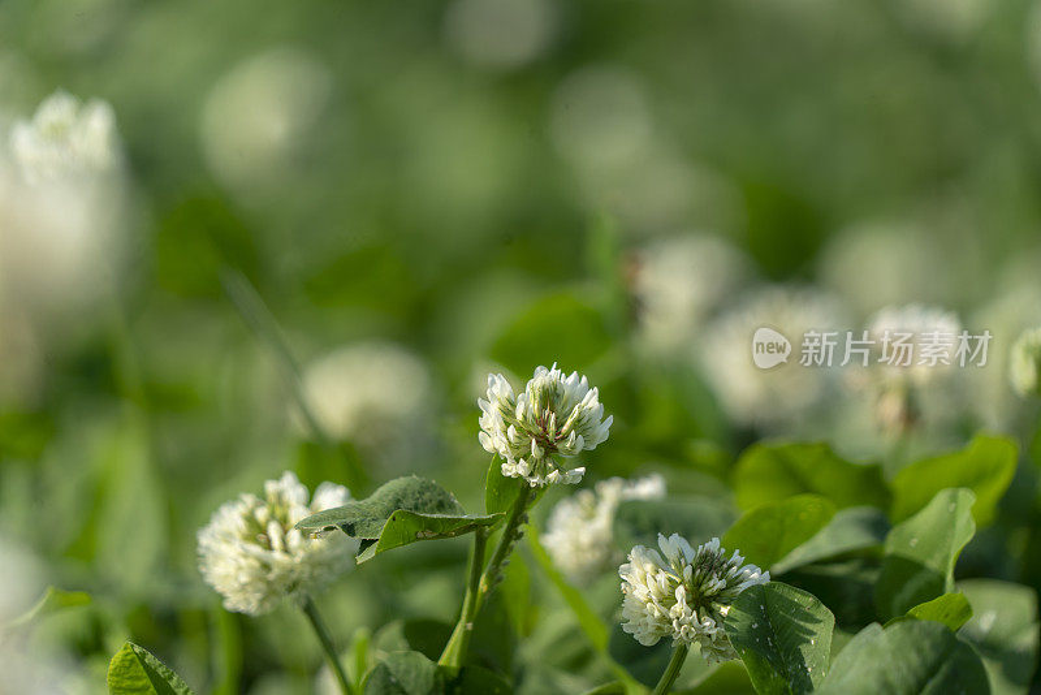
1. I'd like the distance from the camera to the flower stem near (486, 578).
Approx. 24.3 centimetres
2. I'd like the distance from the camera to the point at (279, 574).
Approx. 25.5 centimetres
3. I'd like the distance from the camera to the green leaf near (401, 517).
Approx. 23.0 centimetres
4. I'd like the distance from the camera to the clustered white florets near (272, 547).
Approx. 25.7 centimetres
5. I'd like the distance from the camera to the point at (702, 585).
Approx. 23.3 centimetres
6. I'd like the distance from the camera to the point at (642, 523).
Approx. 27.9 centimetres
